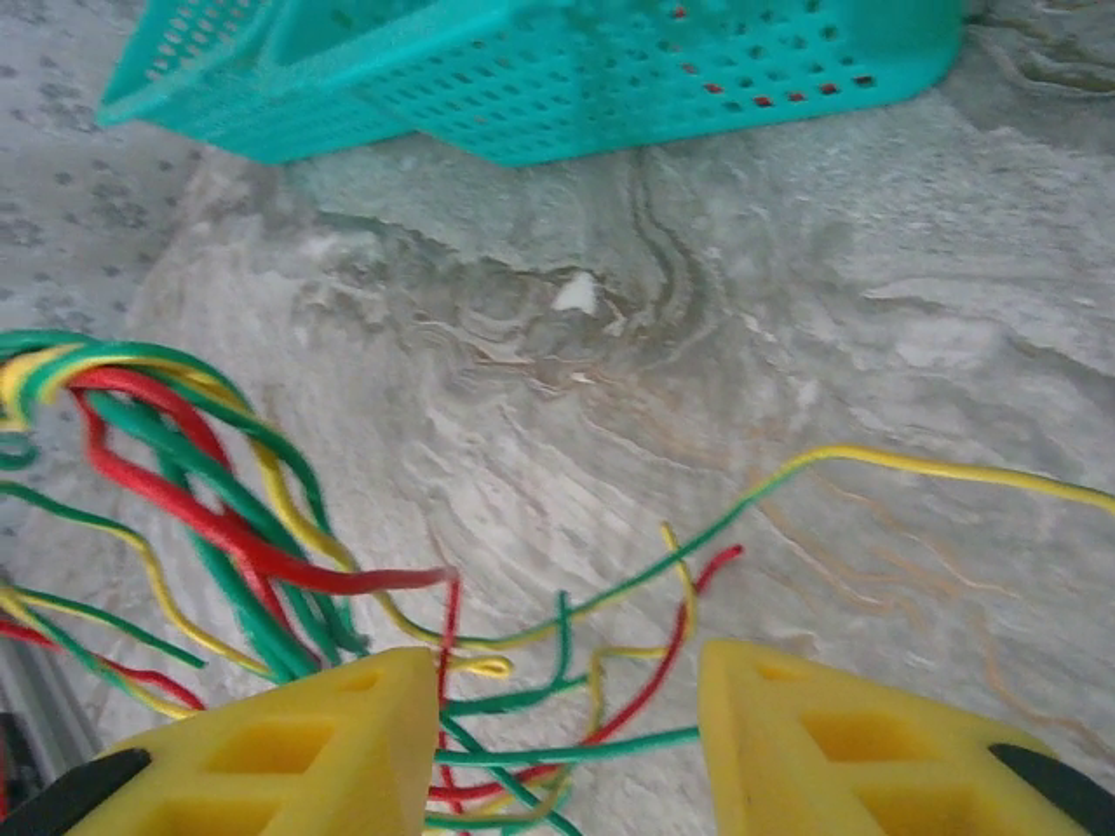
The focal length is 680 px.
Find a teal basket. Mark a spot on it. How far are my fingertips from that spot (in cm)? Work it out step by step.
Where the fingertips would meet: pixel (567, 676), depth ≈ 9.3 cm
Teal basket: pixel (520, 82), depth ≈ 22.7 cm
Forward = object depth - fingertip depth = 22.7 - 9.3 = 13.4 cm
Right of the fingertips ≈ -1.4 cm
Down from the fingertips ≈ -14.8 cm
Straight-line distance = √(forward² + right² + down²) = √(13.4² + (-1.4)² + (-14.8)²) = 20.0 cm
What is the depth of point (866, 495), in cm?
17.8
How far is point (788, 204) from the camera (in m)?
0.223
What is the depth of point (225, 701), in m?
0.319
